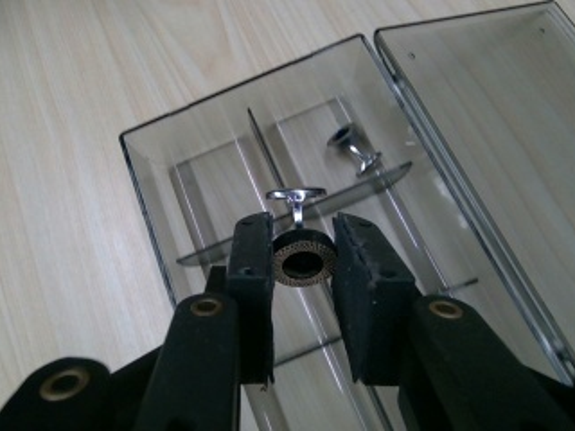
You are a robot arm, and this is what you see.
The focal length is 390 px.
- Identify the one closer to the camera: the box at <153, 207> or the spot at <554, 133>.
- Should be the box at <153, 207>.
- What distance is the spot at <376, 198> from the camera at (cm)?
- Looks like 20.8 cm.
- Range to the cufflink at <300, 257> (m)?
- Somewhere near 0.111 m.
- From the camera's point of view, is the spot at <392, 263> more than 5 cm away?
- Yes.
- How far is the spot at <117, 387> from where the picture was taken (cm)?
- The camera is 5.9 cm from the spot at <117, 387>.
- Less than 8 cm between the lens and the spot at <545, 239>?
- No.
